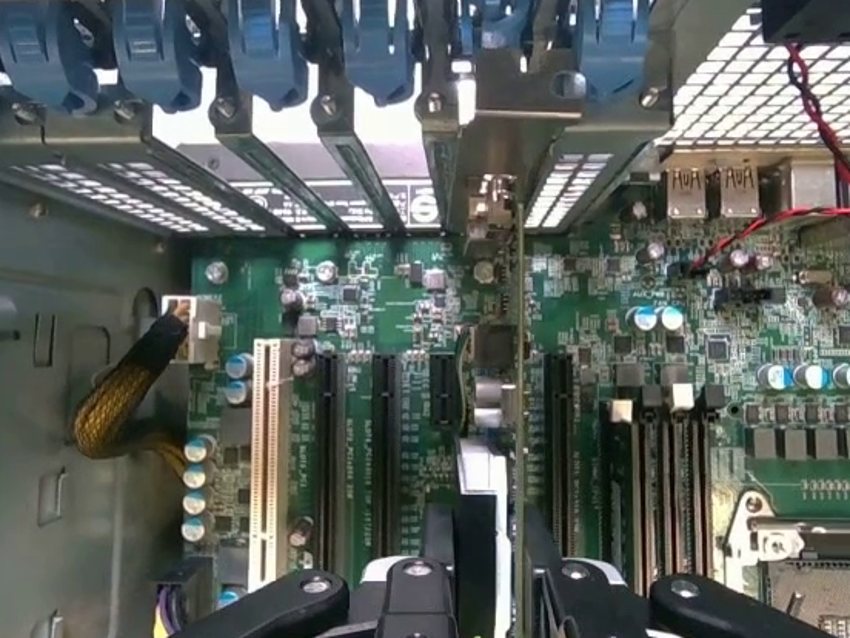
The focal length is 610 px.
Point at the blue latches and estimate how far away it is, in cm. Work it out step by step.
Pixel: (378, 48)
Edge pixels: (345, 50), (411, 43)
Size in the image = sqrt((411 - 345)^2 + (50 - 43)^2) = 66 px
True size ≈ 1.1 cm
Depth = focal length * true size / size in the image = 610 * 1.1 / 66 = 10.2 cm
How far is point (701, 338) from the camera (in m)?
0.217
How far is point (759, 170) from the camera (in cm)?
20.3
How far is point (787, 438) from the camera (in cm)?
20.7
